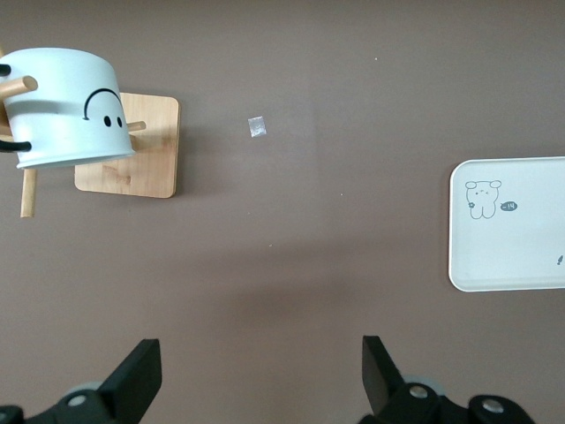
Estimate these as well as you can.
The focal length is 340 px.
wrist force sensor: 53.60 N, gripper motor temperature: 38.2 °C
camera distance: the white smiley mug near (64, 107) less than the spot at pixel (244, 25)?
Yes

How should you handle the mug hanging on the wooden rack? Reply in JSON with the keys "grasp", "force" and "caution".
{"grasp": "hold the handle or the sides of the body", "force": "gentle but firm", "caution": "ease it off the peg without tipping the rack or knocking the mug"}

Compared to the spot at pixel (87, 74), how much farther from the lens is the spot at pixel (277, 18), in centimetres?
25.1 cm

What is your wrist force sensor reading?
My wrist force sensor reads 53.60 N.

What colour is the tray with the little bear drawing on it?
White

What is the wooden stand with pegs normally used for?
Hanging mugs

Depth of the spot at pixel (468, 109) from the viewer, in centimetres?
54.6 cm

